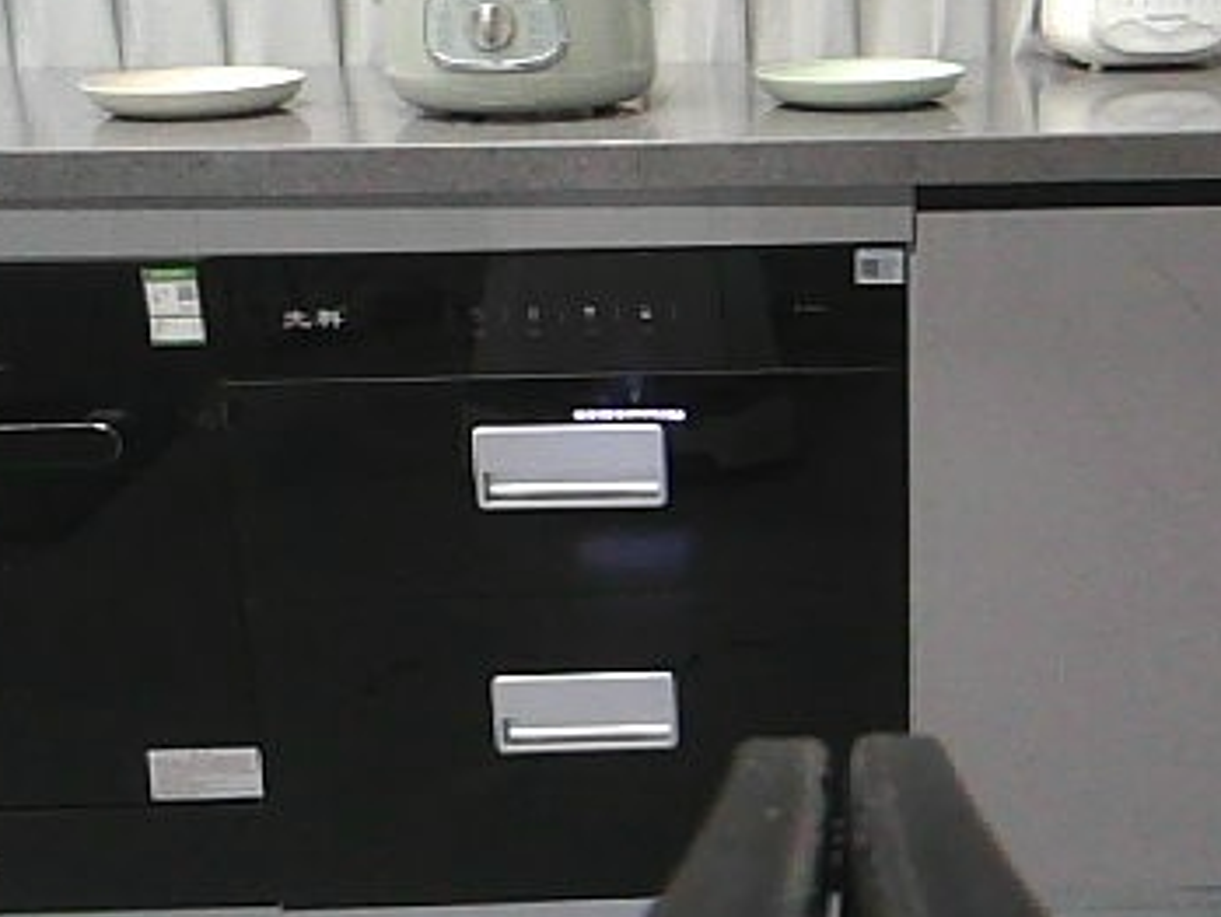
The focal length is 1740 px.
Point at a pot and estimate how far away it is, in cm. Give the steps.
Location: (512, 33)
Edge pixels: (387, 36), (653, 32)
Span in the image = √((653 - 387)² + (36 - 32)²) = 266 px
Actual span ≈ 23.1 cm
Distance = focal length × actual span / span in the image = 1740 × 23.1 / 266 = 151.1 cm
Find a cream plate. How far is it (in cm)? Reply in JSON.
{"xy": [162, 92], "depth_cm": 154.0}
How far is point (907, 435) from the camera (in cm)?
150.5
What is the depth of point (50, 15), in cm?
198.9
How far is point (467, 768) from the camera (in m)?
1.60
